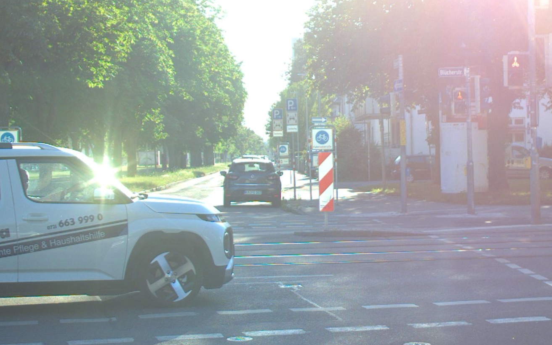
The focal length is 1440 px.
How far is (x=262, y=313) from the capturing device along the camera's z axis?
521 inches

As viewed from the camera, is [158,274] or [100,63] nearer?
[158,274]

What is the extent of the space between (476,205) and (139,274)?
2285cm

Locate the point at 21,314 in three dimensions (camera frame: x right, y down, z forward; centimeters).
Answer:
(-238, 132, 1357)

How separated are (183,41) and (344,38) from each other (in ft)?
114

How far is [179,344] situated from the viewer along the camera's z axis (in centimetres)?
1150

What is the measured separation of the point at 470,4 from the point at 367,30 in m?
9.34

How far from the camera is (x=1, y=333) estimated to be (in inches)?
483

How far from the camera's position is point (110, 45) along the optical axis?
54.9 metres

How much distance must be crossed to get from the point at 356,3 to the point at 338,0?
8975 millimetres

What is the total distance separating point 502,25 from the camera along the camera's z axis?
33.8m

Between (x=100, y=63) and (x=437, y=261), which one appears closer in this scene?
(x=437, y=261)

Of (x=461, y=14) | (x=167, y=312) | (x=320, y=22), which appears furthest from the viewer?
(x=320, y=22)

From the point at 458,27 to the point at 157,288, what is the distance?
25401 mm

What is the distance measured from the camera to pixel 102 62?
181 ft

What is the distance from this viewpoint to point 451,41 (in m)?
37.3

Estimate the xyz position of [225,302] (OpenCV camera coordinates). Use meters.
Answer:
(-0.49, 1.26, 14.05)

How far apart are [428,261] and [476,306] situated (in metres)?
4.54

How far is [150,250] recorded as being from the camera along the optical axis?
44.5 ft

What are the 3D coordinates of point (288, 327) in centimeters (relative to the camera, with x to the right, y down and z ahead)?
(10, 131, 1224)

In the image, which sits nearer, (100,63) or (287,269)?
(287,269)

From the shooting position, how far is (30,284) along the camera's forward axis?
1336cm

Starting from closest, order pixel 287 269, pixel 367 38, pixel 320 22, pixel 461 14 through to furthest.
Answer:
pixel 287 269 < pixel 461 14 < pixel 367 38 < pixel 320 22
